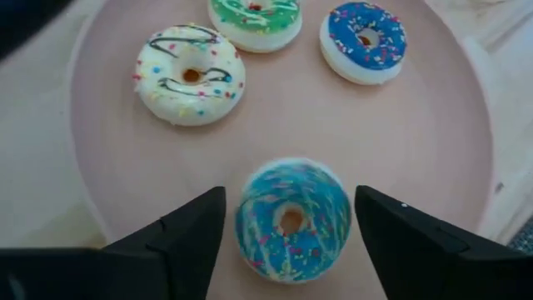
Which horizontal direction in the image must a gripper holding the cream donut seen at column 191, row 74 go to deliver it to the blue-iced donut seen at column 291, row 221, right or left?
(A) right
(B) left
A

Cropping slivers off the image's upper edge, which object is lost sooner, the cream donut seen at column 191, row 74 or the blue-iced donut seen at column 291, row 221?
(A) the blue-iced donut
(B) the cream donut
B

Which side of the frame, right or left, would you cut away to lose the cream donut seen at column 191, row 74 while keeping the blue-iced donut seen at column 291, row 221?
(A) left
(B) right
A

In a NumPy image array indexed as img[row, col] with row 0 at the top, is the row index of the blue-iced donut seen at column 291, row 221 smaller than that of the cream donut seen at column 191, row 74?
(A) no
(B) yes
A

